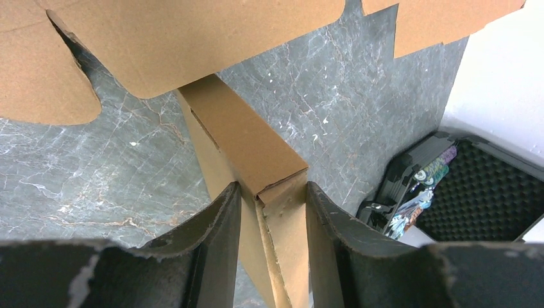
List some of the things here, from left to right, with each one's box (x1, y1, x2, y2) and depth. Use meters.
1. flattened cardboard sheet: [0, 0, 101, 124]; 0.138 m
2. flattened cardboard sheet: [55, 0, 344, 98]; 0.156 m

